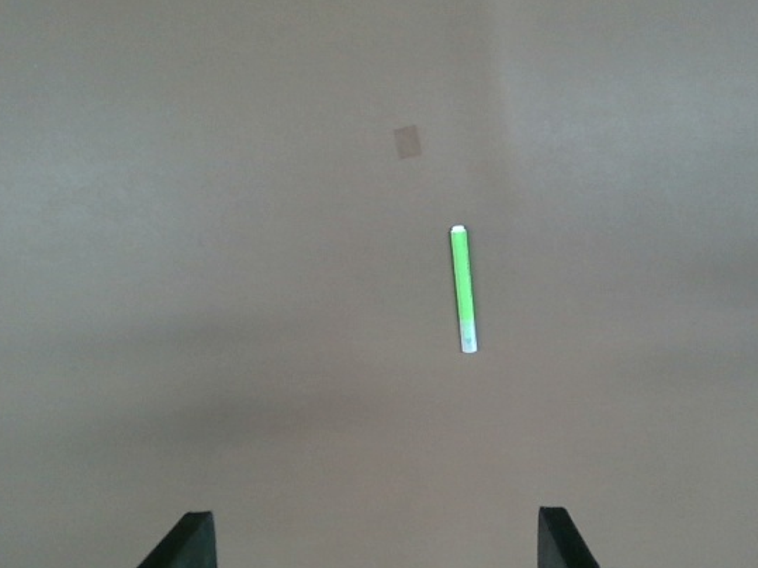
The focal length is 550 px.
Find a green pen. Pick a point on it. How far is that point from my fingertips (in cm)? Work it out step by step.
Where the fingertips would meet: pixel (379, 518), depth: about 16.4 cm
Green pen: pixel (457, 235), depth: about 55.6 cm
Ahead = object depth - fingertip depth = 55.6 - 16.4 = 39.2 cm
Right of the fingertips: about 5.5 cm
Down from the fingertips: about -14.1 cm
Straight-line distance = sqrt(ahead^2 + right^2 + down^2) = sqrt(39.2^2 + 5.5^2 + (-14.1)^2) = 42.0 cm
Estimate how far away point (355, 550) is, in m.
0.623
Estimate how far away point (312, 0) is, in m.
0.523
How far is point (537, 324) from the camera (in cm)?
58.0
